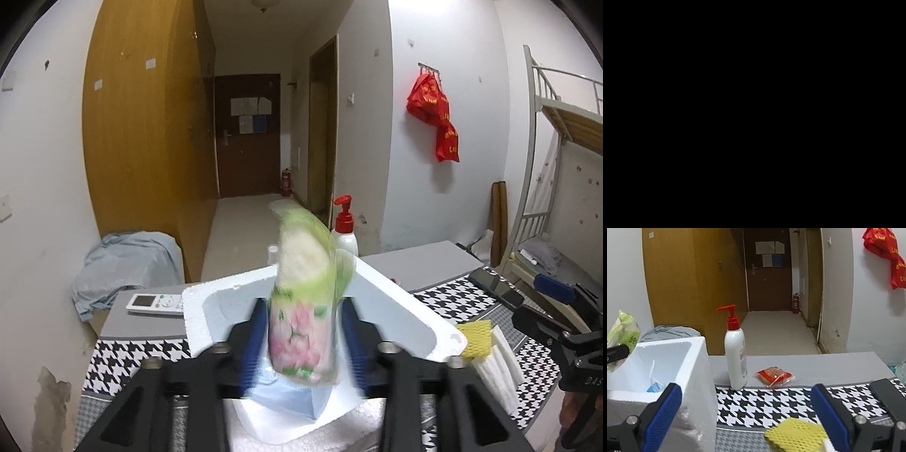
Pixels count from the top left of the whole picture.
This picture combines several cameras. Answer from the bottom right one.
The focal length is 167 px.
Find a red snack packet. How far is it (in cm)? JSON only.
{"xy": [774, 374], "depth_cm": 39.9}
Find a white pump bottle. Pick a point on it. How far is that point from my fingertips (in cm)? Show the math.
Where the fingertips would meet: at (747, 384), depth ≈ 12.9 cm
White pump bottle: at (736, 360), depth ≈ 36.2 cm
Forward = object depth − fingertip depth = 36.2 − 12.9 = 23.3 cm
Right of the fingertips ≈ -2.2 cm
Down from the fingertips ≈ 1.1 cm
Total distance = √(forward² + right² + down²) = √(23.3² + (-2.2)² + 1.1²) = 23.4 cm
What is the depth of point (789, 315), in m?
3.527
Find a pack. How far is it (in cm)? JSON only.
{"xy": [623, 335], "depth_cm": 17.7}
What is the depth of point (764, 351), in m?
2.152
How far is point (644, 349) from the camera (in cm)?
28.8
